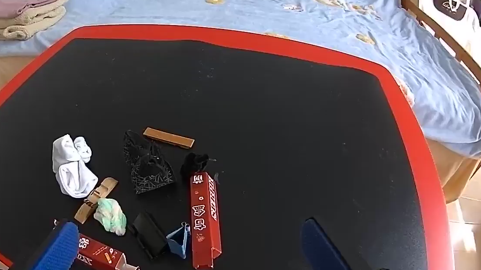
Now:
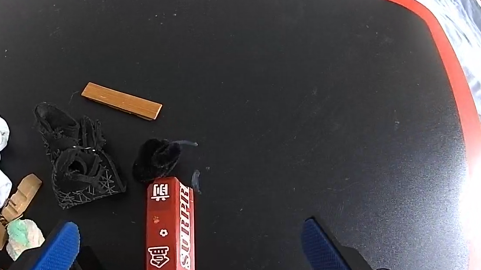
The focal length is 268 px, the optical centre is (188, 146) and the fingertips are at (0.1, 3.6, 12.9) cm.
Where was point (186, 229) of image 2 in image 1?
[213, 199]
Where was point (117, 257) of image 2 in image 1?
[171, 219]
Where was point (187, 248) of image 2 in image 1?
[214, 209]
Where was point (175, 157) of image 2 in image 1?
[206, 159]
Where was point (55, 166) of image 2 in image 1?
[136, 165]
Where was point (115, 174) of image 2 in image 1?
[172, 170]
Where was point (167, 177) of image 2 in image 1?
[201, 172]
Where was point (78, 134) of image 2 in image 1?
[150, 148]
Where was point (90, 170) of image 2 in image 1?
[155, 169]
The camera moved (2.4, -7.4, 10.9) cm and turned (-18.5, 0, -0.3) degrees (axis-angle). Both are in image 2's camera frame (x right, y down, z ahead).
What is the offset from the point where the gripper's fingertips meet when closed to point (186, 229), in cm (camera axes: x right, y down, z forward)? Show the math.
Match in image 1: (213, 199)
Lens distortion: small
With the camera's turn undone = (213, 199) rotated by (18.5, 0, 0.3) degrees = (213, 112)
Parallax in y = 112 - 229 = -117 px
Pixels from centre = 112 - 146 = -34 px
Depth = (focal length * move down - pixels from centre * move ahead) / parallax = (268 * (-7.4) - (-34) * 10.9) / (-117) = (-1983.2 - (-370.6)) / (-117) = -1612.6 / (-117) = 13.8 cm
Right of the camera ~ -0.1 cm
Down from the camera ~ 4.5 cm
From the fingertips = (right, down, depth) - fingertips = (-0.1, 4.5, 13.8) - (0.1, 3.6, 12.9) = (-0.2, 0.9, 0.9) cm
Is that point where the fingertips would close? maybe
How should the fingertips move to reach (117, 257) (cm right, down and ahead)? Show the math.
Match in image 1: (171, 219)
Lens distortion: large, but it mostly cancels out here
With the camera's turn undone = (171, 219) rotated by (18.5, 0, 0.3) degrees = (171, 131)
Parallax in y = 131 - 257 = -126 px
Pixels from centre = 131 - 146 = -15 px
Depth = (focal length * move down - pixels from centre * move ahead) / parallax = (268 * (-7.4) - (-15) * 10.9) / (-126) = (-1983.2 - (-163.5)) / (-126) = -1819.7 / (-126) = 14.4 cm
Right of the camera ~ -4.2 cm
Down from the camera ~ 6.6 cm
From the fingertips = (right, down, depth) - fingertips = (-4.2, 6.6, 14.4) - (0.1, 3.6, 12.9) = (-4.3, 3.0, 1.5) cm
Is that point where the fingertips would close? no
